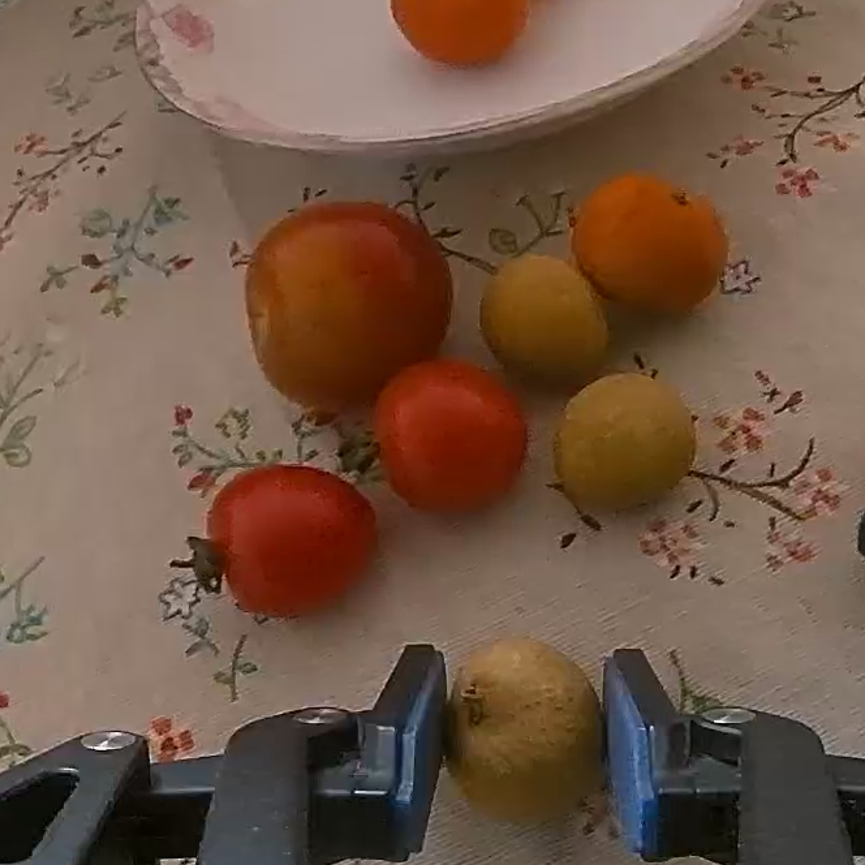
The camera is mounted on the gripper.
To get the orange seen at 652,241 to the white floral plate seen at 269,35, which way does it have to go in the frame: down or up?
Up.

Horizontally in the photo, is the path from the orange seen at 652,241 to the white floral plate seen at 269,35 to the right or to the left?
Left.

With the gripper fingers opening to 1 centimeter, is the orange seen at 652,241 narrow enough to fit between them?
Nope.

